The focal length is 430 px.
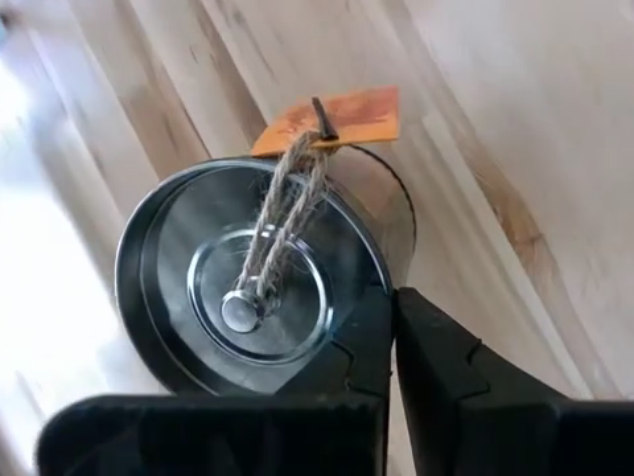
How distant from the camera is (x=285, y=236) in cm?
10.2

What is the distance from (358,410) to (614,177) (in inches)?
8.31

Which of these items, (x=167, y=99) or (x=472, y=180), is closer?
(x=472, y=180)

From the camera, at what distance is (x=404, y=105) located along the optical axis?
0.738 feet

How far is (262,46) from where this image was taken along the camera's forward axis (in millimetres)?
253

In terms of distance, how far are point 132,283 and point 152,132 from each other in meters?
0.194

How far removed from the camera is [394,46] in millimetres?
223

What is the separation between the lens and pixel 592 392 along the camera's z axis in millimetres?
205

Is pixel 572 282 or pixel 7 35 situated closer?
pixel 572 282

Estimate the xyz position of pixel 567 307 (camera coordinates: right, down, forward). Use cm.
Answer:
(12.6, 3.5, 20.5)

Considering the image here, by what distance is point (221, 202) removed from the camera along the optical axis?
0.116 meters

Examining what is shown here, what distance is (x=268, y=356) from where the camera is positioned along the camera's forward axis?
120mm

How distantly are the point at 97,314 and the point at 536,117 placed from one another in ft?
1.069

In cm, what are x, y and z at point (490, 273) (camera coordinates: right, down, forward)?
(9.1, 1.8, 21.8)

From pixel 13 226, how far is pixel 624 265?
1.388ft

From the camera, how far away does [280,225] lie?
106 mm
